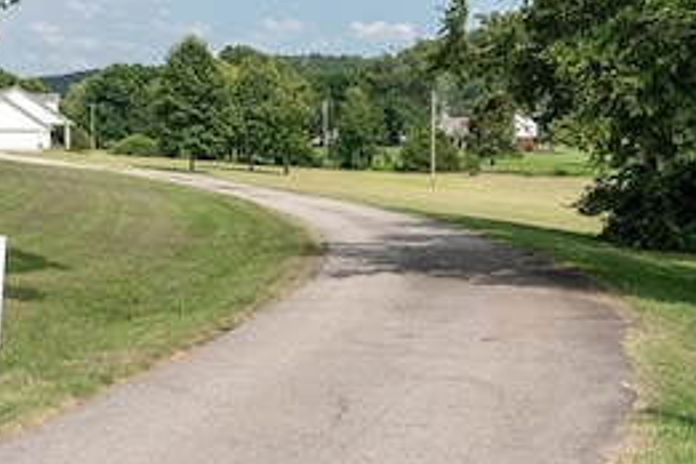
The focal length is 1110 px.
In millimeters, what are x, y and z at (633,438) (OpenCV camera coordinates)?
(1929, 1388, 7758)

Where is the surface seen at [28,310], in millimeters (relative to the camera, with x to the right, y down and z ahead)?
(-3738, 910, 12894)

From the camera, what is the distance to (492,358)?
33.7 ft

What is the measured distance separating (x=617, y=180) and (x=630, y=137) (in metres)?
12.8

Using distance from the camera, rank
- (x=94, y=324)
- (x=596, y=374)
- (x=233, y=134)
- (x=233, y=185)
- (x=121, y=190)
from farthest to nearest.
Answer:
(x=233, y=134) → (x=233, y=185) → (x=121, y=190) → (x=94, y=324) → (x=596, y=374)

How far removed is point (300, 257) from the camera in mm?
18406

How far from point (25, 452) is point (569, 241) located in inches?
805

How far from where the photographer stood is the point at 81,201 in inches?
1137

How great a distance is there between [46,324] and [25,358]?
2.07 meters

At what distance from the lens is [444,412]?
8.17m

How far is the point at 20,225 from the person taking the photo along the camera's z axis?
22025 millimetres

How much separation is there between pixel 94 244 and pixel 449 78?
724 cm

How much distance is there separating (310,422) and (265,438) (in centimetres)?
53

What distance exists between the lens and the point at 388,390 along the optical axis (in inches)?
345

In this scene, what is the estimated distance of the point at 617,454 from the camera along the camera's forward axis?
24.1 ft

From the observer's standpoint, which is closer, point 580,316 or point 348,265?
point 580,316

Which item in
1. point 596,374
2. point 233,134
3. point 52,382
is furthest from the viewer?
point 233,134

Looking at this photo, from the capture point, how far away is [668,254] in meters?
28.1

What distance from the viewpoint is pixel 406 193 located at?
2061 inches

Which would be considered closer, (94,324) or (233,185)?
(94,324)

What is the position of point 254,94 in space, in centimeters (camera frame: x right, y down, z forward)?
(-650, -957, 7626)

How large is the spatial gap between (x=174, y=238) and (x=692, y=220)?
1488cm

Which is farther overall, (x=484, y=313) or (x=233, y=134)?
(x=233, y=134)
